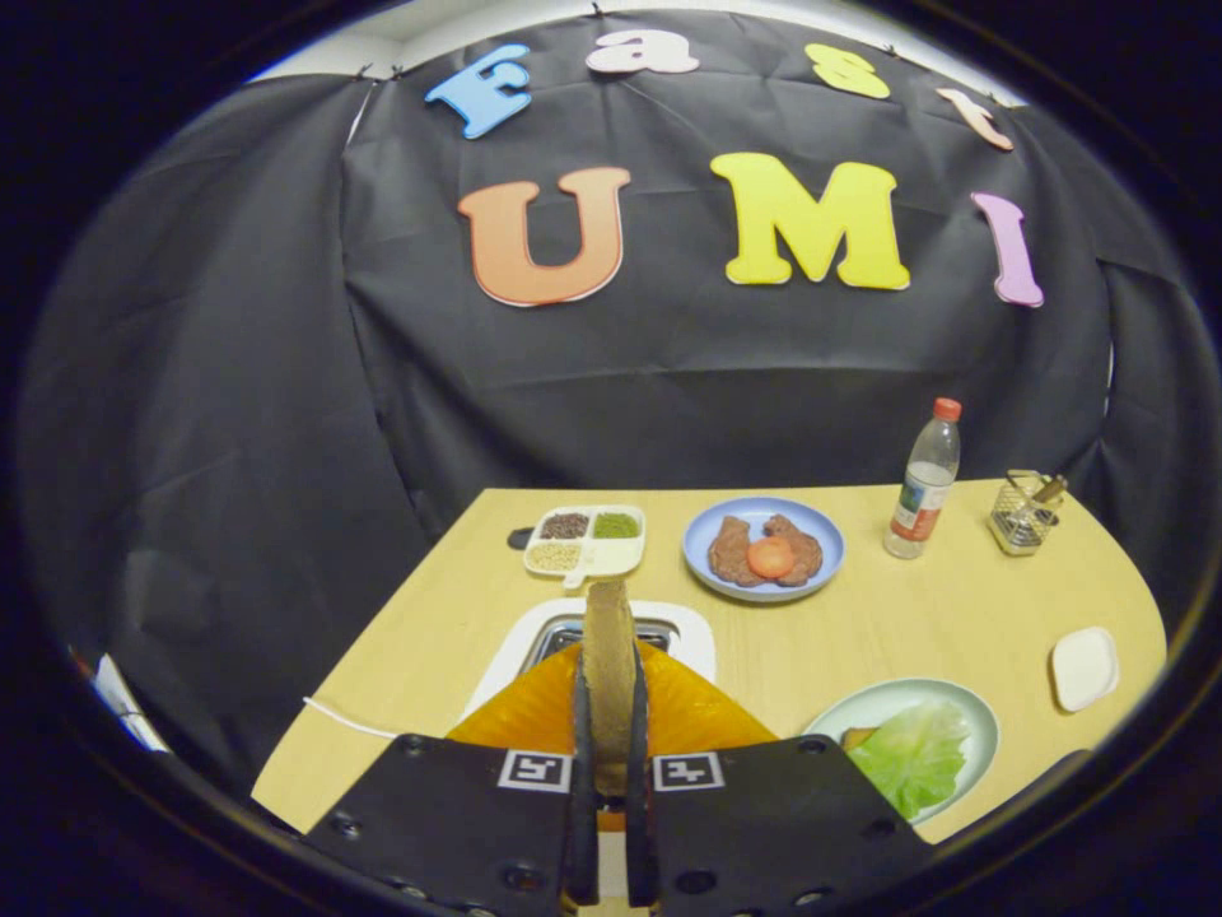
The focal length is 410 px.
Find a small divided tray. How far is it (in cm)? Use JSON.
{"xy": [564, 555], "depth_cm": 54.2}
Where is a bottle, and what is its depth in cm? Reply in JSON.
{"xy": [932, 462], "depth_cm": 37.8}
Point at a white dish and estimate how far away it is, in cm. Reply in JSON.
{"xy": [881, 698], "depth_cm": 24.7}
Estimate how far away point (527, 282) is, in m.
0.67
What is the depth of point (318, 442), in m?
0.65
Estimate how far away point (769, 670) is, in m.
0.33
